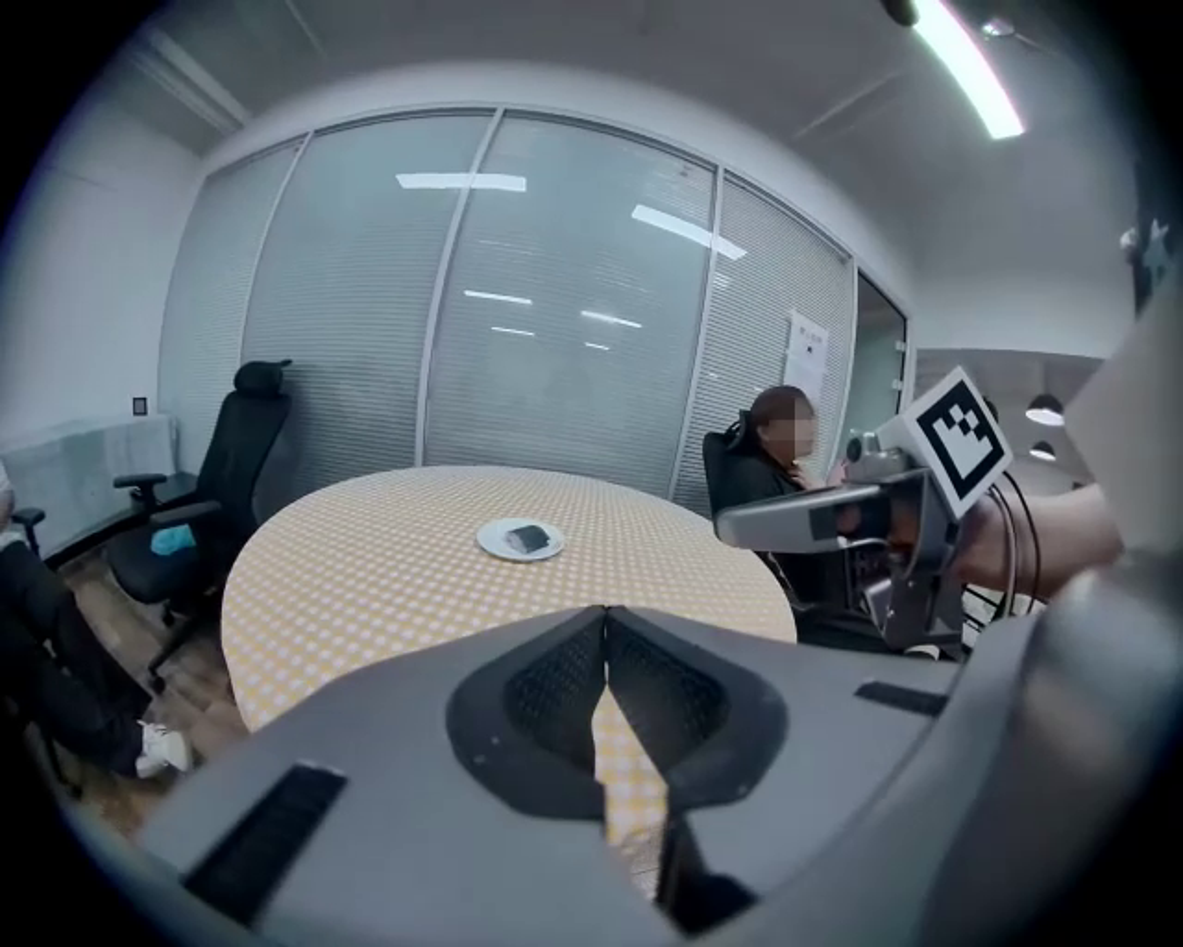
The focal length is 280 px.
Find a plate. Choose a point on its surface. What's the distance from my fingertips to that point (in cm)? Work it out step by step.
Where the fingertips would meet: at (612, 599), depth ~ 11.0 cm
Plate: at (490, 537), depth ~ 44.5 cm
Forward = object depth - fingertip depth = 44.5 - 11.0 = 33.5 cm
Right of the fingertips ~ -18.0 cm
Down from the fingertips ~ 5.7 cm
Distance = sqrt(forward**2 + right**2 + down**2) = sqrt(33.5**2 + (-18.0)**2 + 5.7**2) = 38.5 cm
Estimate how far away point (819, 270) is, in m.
1.129
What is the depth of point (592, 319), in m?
1.014
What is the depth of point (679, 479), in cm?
123.0
